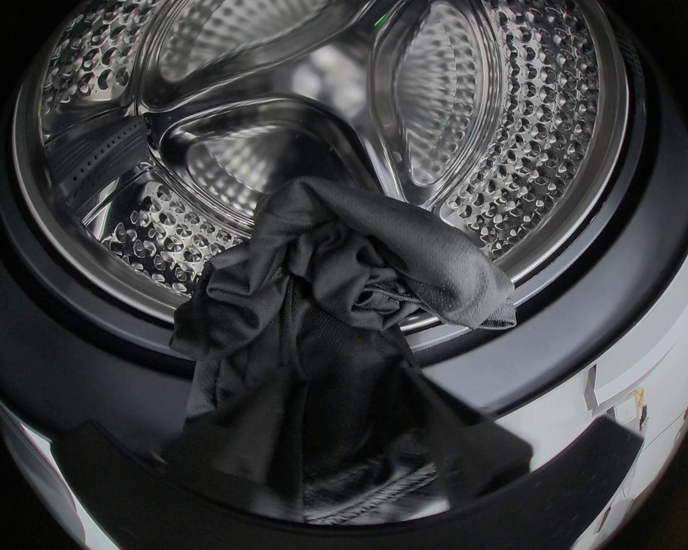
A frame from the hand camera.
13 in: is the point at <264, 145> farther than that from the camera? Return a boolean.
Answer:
False
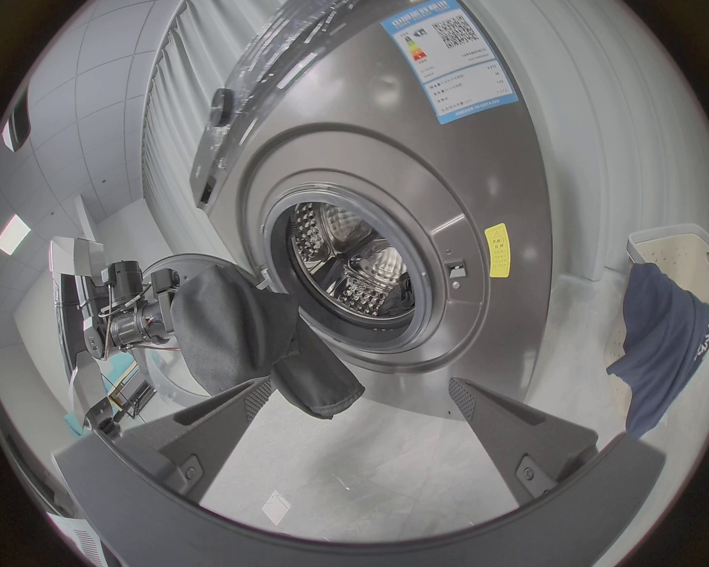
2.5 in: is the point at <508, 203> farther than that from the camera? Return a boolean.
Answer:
True
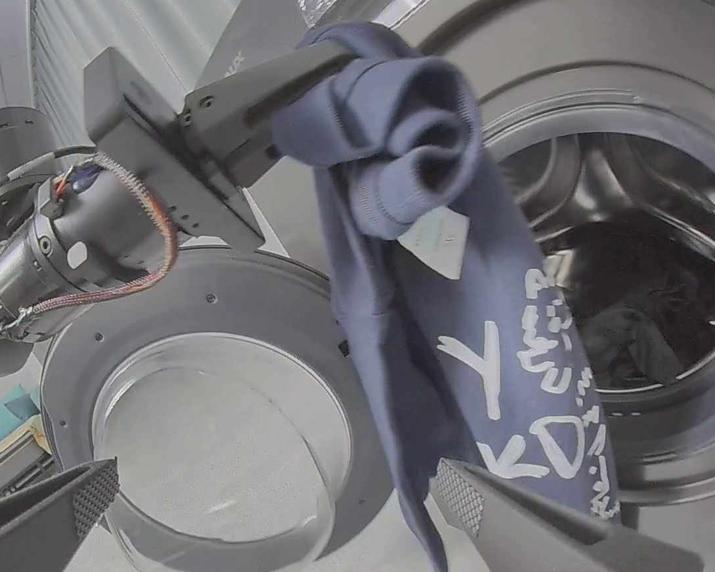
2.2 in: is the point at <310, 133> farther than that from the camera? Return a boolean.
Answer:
True
